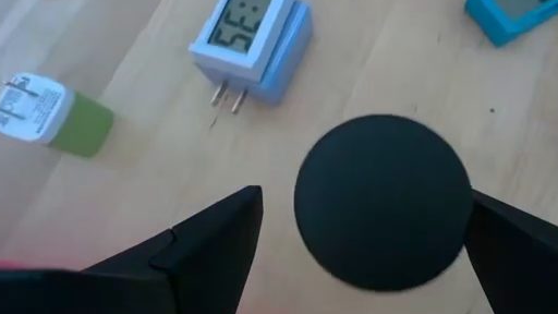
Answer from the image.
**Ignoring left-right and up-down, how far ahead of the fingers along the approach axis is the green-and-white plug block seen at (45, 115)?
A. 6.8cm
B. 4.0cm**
A. 6.8cm

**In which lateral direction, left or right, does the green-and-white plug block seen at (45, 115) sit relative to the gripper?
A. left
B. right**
A. left

